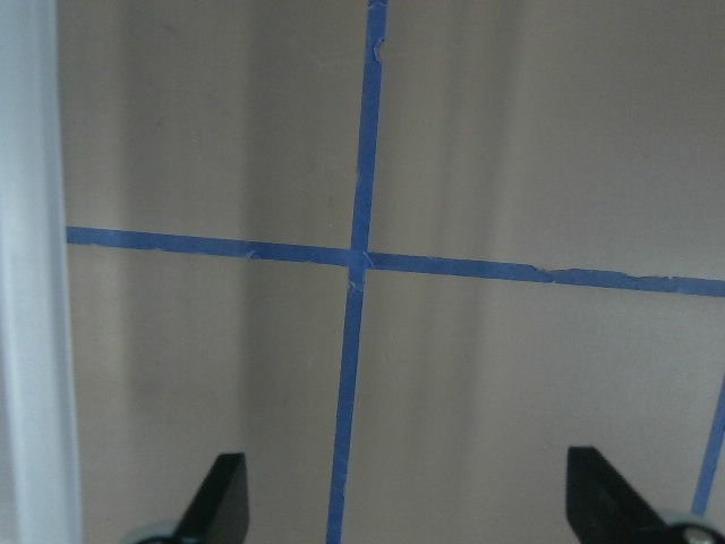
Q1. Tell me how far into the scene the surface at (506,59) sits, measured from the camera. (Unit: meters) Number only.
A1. 0.284

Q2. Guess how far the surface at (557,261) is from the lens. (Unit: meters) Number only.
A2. 0.309

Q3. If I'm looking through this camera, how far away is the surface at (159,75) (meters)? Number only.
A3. 0.282

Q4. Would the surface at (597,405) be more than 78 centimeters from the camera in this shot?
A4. no

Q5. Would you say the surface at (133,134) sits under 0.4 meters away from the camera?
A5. yes

